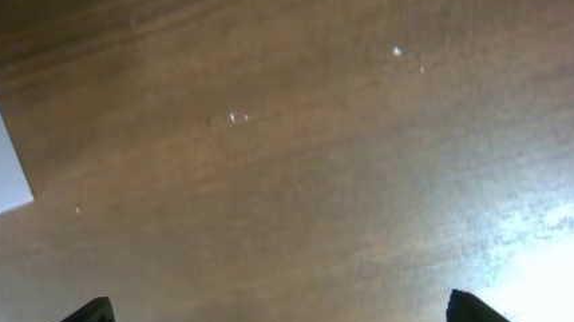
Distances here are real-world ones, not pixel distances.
point [145, 267] distance from point [83, 193]: 6.6 centimeters.
sensor-to-point [28, 130] distance: 28.2 centimeters.
3D distance between point [400, 198] and point [513, 221]: 7.2 centimeters.
point [145, 267] distance from viewpoint: 29.3 centimeters.
measured depth of point [181, 107]: 27.7 centimeters.
